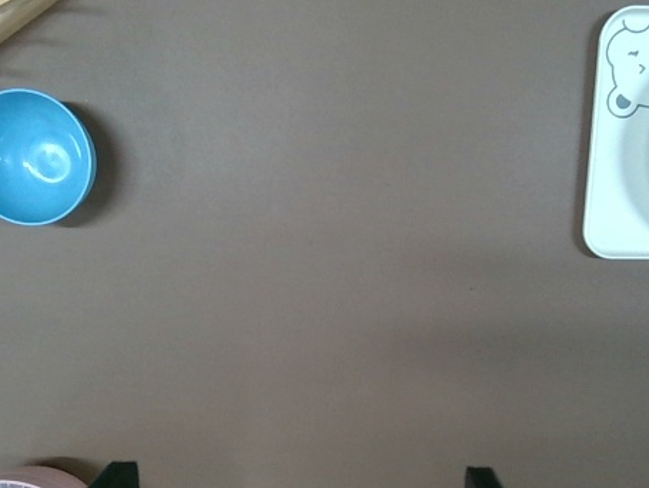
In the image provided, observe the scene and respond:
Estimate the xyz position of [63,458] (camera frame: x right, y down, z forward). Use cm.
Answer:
(-31.8, 26.2, 65.9)

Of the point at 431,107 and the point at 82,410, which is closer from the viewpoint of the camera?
the point at 431,107

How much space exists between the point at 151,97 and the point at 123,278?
0.204 m

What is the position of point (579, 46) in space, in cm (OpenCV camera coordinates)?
(27.5, -21.2, 60.2)

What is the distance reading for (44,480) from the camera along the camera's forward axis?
1.957 ft

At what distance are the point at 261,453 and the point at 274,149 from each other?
0.358 metres

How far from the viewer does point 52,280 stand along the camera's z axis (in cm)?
63.8

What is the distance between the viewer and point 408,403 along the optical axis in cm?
64.3

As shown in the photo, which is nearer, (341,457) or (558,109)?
(558,109)

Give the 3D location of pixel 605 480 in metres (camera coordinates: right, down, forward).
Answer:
(0.346, 0.290, 0.647)

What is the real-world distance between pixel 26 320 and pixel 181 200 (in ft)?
0.765

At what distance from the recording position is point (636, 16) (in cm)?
59.5

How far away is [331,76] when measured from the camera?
610 millimetres

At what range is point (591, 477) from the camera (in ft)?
2.121

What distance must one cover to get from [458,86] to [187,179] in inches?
12.33

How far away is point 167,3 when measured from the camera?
606 mm

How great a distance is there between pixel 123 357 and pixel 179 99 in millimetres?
301

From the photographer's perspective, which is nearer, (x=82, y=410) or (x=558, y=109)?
(x=558, y=109)

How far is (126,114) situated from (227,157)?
0.118 metres

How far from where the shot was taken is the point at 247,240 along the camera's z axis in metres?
0.629

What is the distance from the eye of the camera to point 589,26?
60.0cm
